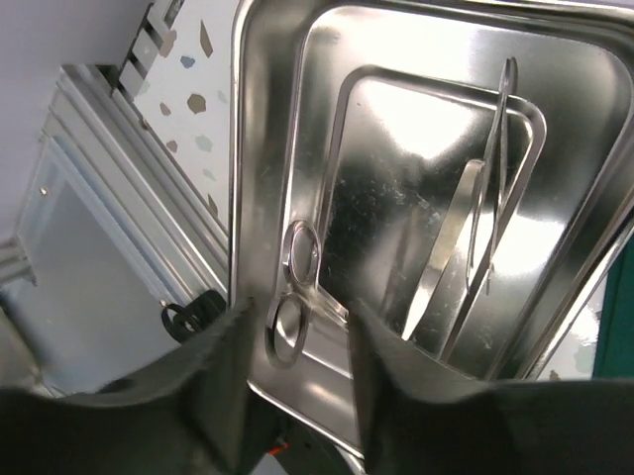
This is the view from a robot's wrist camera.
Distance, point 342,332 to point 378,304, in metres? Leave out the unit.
0.041
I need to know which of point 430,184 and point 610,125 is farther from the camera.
point 430,184
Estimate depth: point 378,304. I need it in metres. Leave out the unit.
0.232
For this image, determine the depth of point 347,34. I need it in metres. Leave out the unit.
0.180
